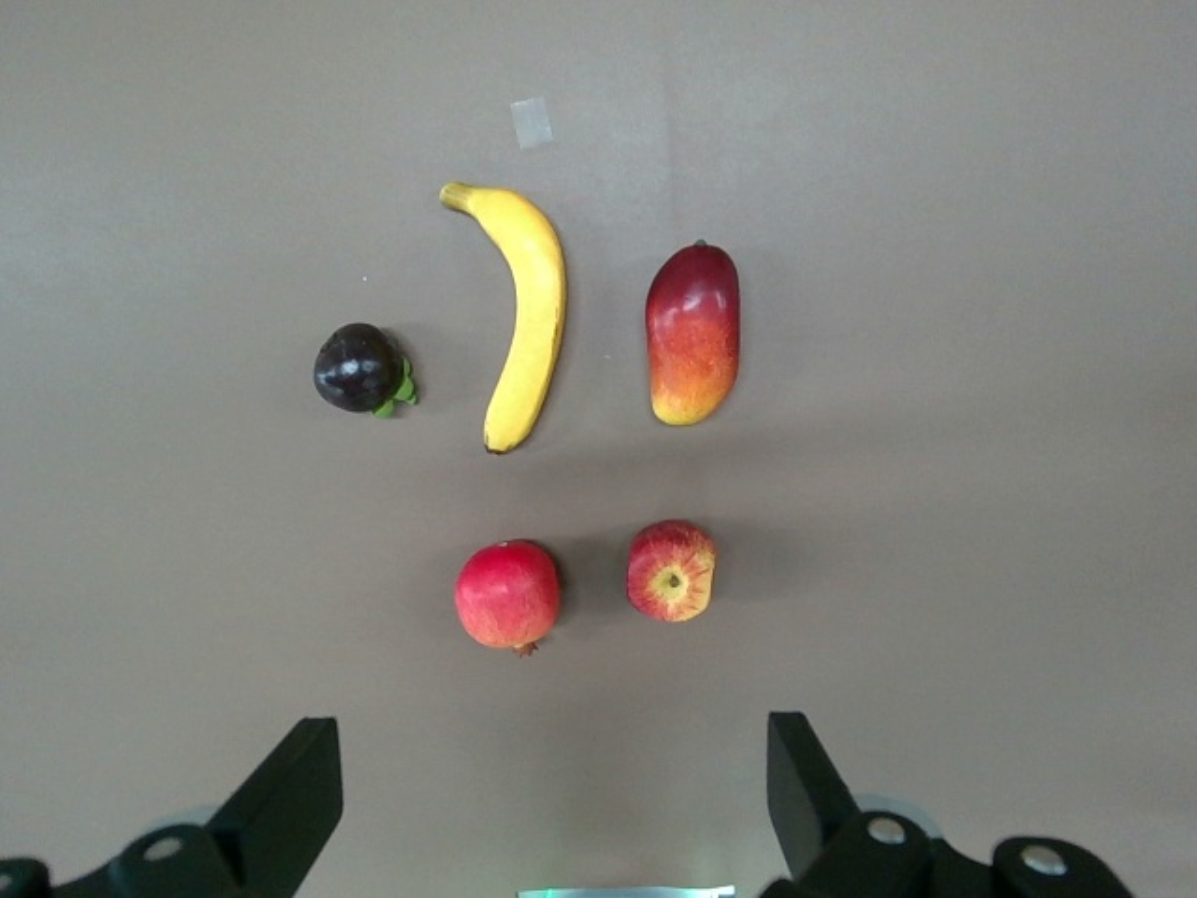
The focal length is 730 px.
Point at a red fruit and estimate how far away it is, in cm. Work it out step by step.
Pixel: (509, 590)
Edge pixels: (506, 541), (506, 646)
Size in the image = 646 − 541 = 105 px
Actual size ≈ 7.5 cm
Distance from the camera = focal length × actual size ÷ size in the image = 730 × 7.5 ÷ 105 = 52.1 cm
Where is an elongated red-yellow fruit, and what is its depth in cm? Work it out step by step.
Pixel: (692, 309)
Edge pixels: (692, 246), (692, 423)
Size in the image = 423 − 246 = 177 px
Actual size ≈ 11.8 cm
Distance from the camera = focal length × actual size ÷ size in the image = 730 × 11.8 ÷ 177 = 48.7 cm
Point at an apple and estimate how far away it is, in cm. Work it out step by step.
Pixel: (670, 560)
Edge pixels: (665, 619), (676, 521)
Size in the image = √((676 − 665)² + (619 − 521)²) = 99 px
Actual size ≈ 7.0 cm
Distance from the camera = focal length × actual size ÷ size in the image = 730 × 7.0 ÷ 99 = 51.6 cm
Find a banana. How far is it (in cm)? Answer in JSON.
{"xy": [513, 223], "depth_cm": 48.5}
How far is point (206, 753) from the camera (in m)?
0.646
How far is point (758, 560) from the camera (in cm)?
56.0
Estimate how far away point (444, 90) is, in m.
0.492
